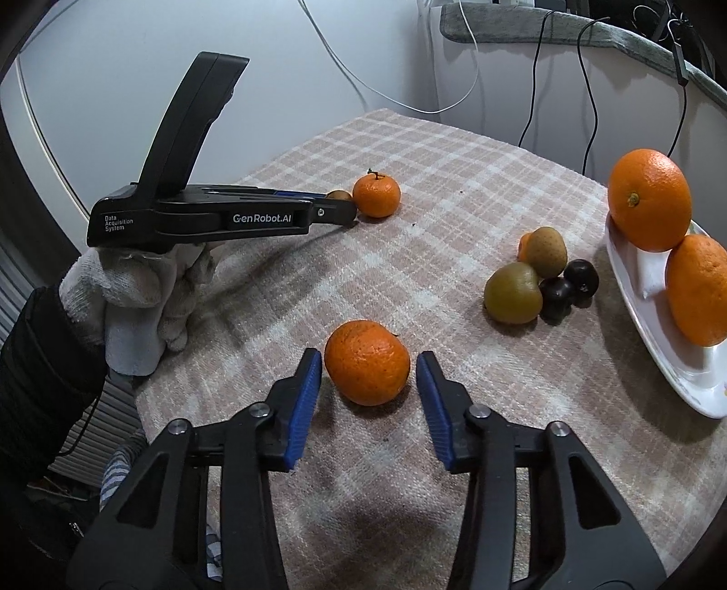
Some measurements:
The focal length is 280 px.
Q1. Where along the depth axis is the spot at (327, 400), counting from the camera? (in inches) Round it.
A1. 5

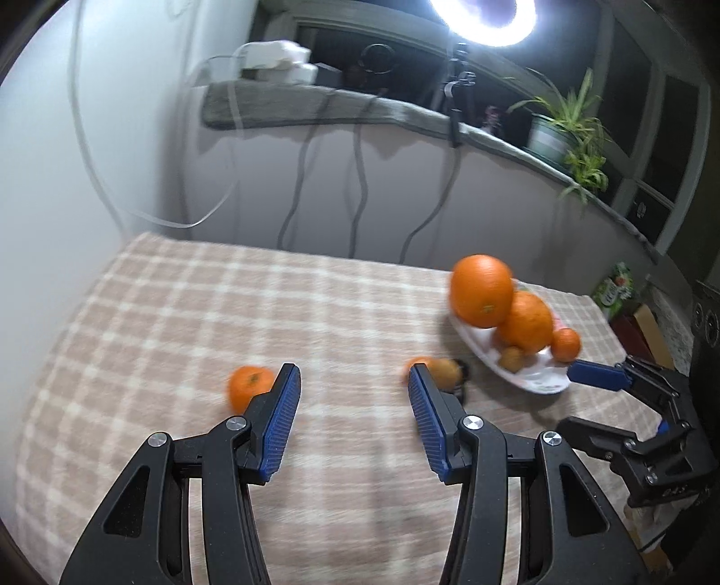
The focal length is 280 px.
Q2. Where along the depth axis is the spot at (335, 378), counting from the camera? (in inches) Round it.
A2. 8

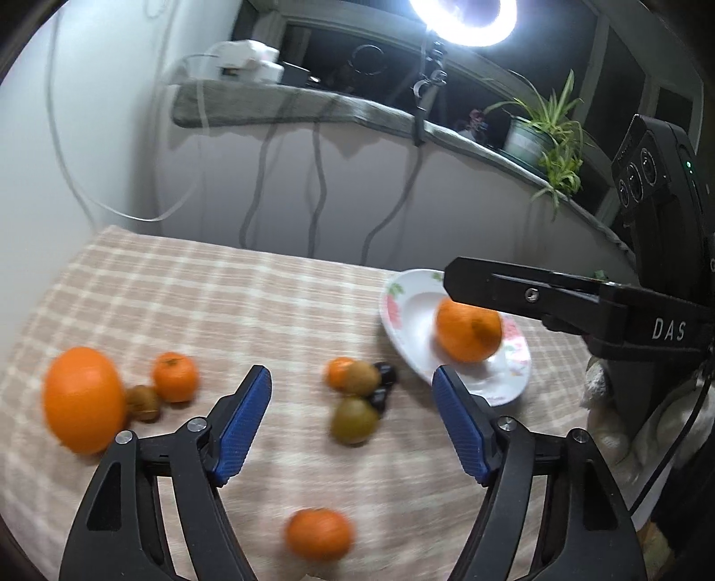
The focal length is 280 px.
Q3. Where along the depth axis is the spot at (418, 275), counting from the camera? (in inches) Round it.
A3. 12

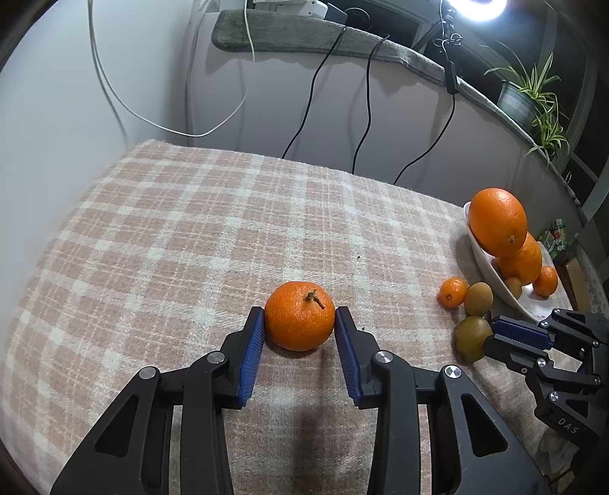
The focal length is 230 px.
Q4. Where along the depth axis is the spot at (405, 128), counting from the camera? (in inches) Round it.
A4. 15

